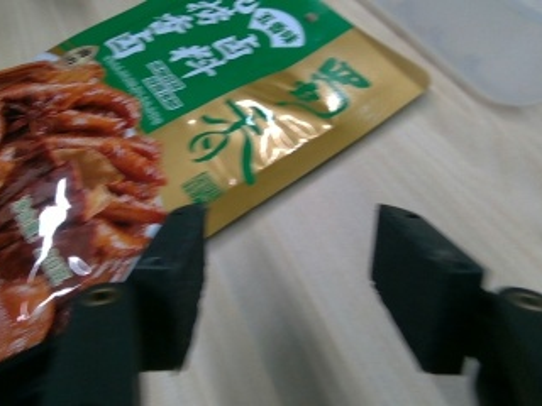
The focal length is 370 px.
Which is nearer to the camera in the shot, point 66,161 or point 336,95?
point 66,161

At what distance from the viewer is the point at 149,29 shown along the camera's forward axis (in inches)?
7.98

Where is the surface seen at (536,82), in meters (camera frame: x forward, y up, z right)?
(0.172, 0.055, 0.120)

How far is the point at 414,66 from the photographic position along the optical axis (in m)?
0.193

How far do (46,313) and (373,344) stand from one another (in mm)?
118

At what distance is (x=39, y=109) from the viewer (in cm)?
17.3

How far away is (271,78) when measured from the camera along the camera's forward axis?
188 mm

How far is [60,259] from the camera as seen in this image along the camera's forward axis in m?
0.138

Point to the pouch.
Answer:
(149,127)

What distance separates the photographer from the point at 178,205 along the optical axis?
0.153 meters

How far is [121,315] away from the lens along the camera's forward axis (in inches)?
2.36

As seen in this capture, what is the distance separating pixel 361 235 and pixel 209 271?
0.064 m

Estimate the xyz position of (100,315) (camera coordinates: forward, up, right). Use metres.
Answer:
(0.060, -0.019, -0.029)

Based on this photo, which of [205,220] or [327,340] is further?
[327,340]

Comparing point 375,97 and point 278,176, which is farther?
point 375,97

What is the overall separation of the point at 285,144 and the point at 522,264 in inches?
4.21

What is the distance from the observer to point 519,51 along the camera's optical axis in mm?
165

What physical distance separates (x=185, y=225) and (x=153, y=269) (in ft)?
0.067
